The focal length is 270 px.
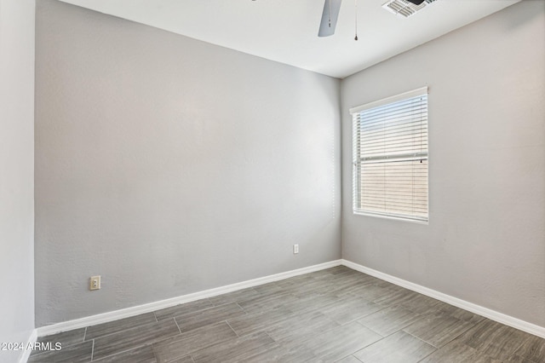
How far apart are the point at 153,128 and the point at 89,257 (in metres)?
1.27

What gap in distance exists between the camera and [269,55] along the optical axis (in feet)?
10.3

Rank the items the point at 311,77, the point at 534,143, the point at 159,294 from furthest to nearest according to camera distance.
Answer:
the point at 311,77 → the point at 159,294 → the point at 534,143

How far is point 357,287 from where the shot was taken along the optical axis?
306 centimetres

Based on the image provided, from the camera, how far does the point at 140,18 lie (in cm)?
242

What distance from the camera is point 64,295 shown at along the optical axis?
2.19m

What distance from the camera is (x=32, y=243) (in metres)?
2.05

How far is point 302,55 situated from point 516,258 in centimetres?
287

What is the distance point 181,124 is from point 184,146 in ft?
0.71

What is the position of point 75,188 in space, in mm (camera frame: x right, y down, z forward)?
(-1657, 61, 2236)

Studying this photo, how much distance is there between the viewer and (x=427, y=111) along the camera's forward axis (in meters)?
2.86

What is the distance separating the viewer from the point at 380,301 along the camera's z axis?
107 inches

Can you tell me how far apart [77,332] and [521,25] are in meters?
4.41

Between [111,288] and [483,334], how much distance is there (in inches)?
123

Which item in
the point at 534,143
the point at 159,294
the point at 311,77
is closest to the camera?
the point at 534,143

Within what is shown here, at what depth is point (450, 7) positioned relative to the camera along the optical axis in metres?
2.25

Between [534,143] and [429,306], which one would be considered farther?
[429,306]

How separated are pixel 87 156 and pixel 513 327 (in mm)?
3881

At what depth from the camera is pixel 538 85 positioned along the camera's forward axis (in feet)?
6.93

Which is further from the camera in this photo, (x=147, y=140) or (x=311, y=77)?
(x=311, y=77)

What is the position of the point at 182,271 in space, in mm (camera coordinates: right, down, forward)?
(-912, 912, 2699)

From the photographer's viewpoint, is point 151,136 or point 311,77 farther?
point 311,77

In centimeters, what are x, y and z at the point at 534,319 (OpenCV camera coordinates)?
(211, 111, 214)
